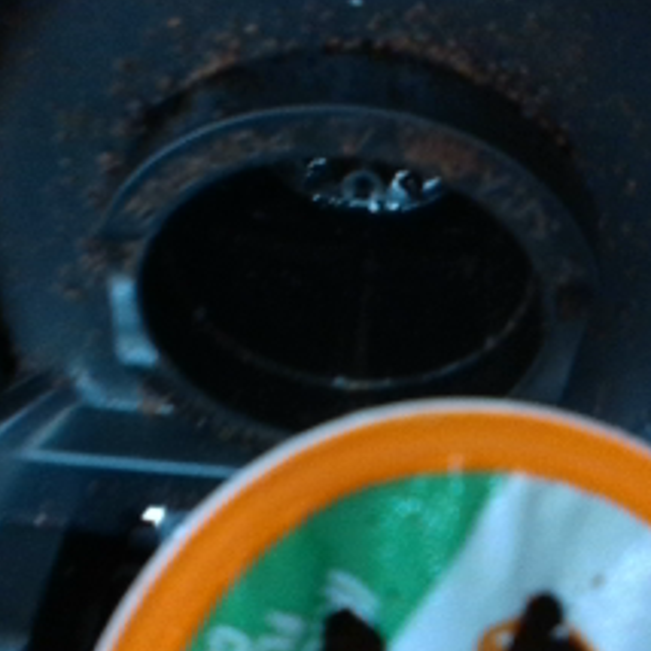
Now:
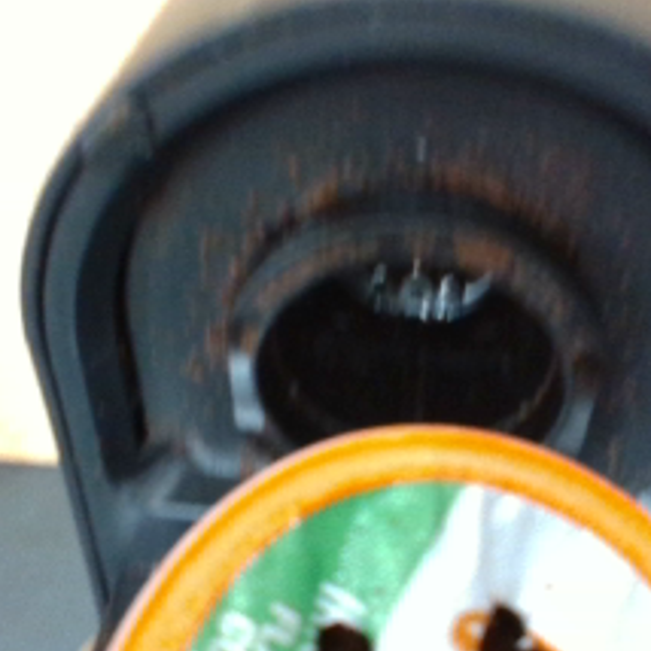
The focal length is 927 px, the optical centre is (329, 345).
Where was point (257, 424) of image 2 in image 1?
[146, 359]
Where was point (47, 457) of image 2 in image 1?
out of view
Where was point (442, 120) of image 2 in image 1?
out of view
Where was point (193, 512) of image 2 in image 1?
[80, 460]
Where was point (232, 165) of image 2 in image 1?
[87, 11]
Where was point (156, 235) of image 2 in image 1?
out of view
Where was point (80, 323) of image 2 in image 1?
out of view
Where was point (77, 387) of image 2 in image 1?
out of view
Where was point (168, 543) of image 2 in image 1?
[54, 494]
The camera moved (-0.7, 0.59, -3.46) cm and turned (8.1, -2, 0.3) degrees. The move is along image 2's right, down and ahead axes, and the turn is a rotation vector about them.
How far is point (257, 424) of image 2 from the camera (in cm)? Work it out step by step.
Match in image 1: (146, 359)
Lens distortion: small
Without the rotation = (146, 359) rotated by (-8.1, 2, -0.3) degrees = (178, 492)
Parallax in x = 178 − 257 = -79 px
Pixels from centre = 178 − 329 = -151 px
Depth = (focal length × move right − pixels from centre × move ahead) / parallax = (927 × (-0.7) − (-151) × (-3.46)) / (-79) = (-648.9 − 522.46) / (-79) = -1171.36 / (-79) = 14.8 cm
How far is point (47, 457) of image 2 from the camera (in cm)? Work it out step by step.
Match in image 1: out of view, so can't triangulate
Depth by eye ≈ 58.4 cm
